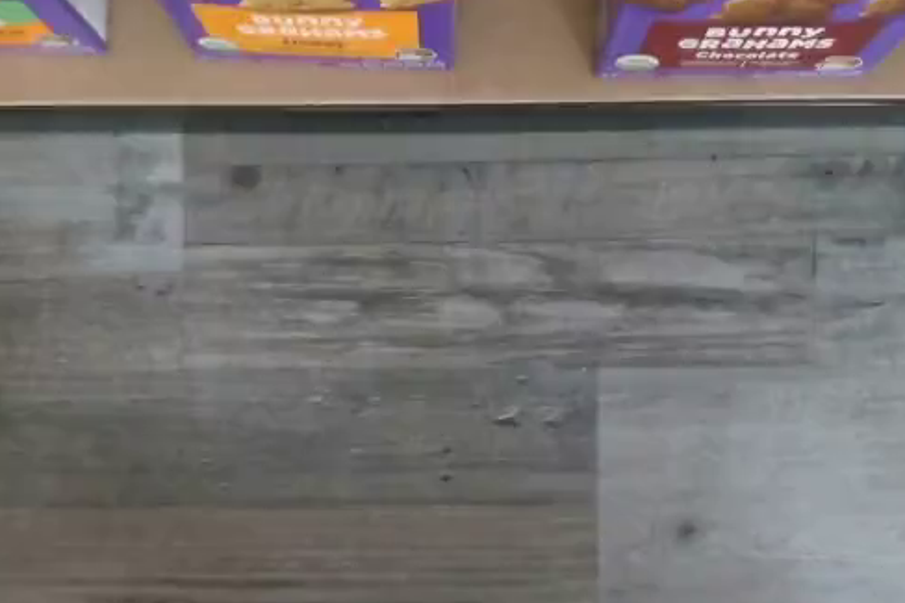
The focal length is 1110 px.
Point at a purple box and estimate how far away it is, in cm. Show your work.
Pixel: (390, 21)
Opposite edges: (177, 22), (455, 22)
Size in pixels = 455 - 177 = 278 px
True size ≈ 13.4 cm
Distance from the camera = focal length × true size / size in pixels = 1110 × 13.4 / 278 = 53.5 cm
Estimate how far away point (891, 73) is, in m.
0.587
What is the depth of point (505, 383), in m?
0.663
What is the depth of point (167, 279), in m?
0.673
